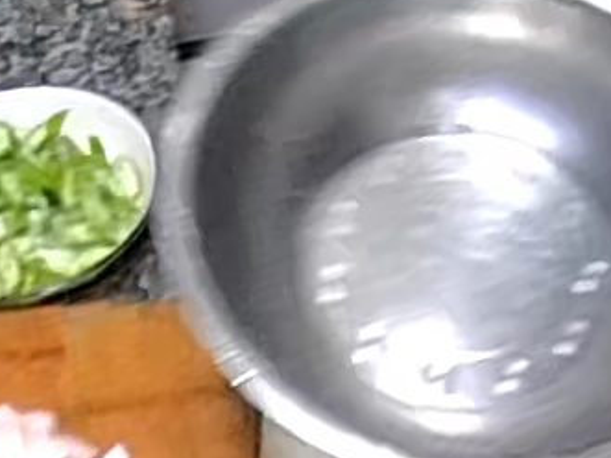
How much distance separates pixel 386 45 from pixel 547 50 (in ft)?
0.27

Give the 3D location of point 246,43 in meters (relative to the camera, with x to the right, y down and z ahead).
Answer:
(-0.028, -0.090, 0.552)

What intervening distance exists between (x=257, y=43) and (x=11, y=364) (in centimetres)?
25.9

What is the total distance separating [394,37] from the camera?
1.890 feet

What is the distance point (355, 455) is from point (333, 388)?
10.5cm

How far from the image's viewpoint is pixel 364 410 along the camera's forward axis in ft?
1.81

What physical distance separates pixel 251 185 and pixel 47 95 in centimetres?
33.0

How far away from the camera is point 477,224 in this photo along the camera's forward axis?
1.873 feet

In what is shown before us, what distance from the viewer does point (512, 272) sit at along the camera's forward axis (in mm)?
562

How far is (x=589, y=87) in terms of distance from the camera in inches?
21.92

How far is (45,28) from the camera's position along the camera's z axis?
875 millimetres

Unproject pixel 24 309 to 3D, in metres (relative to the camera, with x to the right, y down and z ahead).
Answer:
(-0.167, 0.048, 0.712)

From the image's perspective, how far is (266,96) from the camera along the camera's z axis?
0.54m

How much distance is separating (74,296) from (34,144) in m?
0.11

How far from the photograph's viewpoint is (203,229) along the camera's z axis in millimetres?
499

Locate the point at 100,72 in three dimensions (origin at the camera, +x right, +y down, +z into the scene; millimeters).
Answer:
(-147, -114, 842)

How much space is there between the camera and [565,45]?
56.2 cm
